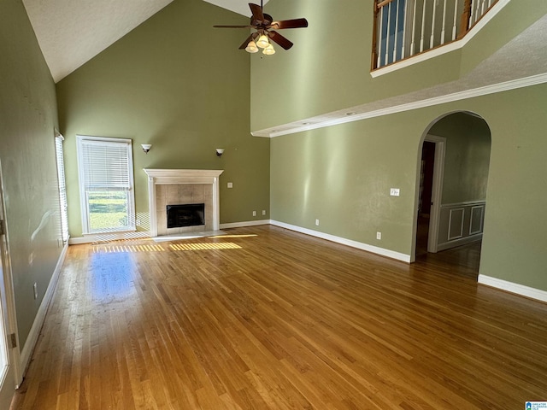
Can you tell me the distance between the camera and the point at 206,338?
2.40 metres

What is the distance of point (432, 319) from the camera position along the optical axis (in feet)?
9.07

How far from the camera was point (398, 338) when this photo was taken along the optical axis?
2.42m

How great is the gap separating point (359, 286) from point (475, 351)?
1435mm

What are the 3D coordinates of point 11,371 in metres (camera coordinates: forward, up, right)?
(1.76, -1.11, -1.74)

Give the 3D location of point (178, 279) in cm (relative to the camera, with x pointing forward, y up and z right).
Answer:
(375, -106, -135)

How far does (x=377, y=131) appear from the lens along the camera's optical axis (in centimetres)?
488

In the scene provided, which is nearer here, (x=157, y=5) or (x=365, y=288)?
(x=365, y=288)

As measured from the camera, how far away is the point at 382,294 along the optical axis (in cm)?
334

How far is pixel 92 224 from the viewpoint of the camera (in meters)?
5.69

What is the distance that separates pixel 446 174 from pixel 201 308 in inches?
193

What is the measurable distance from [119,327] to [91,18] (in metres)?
4.20

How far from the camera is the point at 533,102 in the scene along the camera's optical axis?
10.4 ft

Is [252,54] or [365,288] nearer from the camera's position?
[365,288]

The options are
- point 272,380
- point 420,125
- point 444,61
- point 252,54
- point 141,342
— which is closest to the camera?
point 272,380

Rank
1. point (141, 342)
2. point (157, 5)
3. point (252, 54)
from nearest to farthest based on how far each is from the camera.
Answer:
point (141, 342), point (157, 5), point (252, 54)

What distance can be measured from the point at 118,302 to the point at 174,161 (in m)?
4.09

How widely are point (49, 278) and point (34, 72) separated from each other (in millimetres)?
2496

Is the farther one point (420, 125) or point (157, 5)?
point (157, 5)

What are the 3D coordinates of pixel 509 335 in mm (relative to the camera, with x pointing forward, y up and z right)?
(2502, -1230, 2230)

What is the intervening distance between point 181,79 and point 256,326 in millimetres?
6011

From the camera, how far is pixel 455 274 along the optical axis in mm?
4035

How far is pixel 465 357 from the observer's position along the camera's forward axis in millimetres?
2178
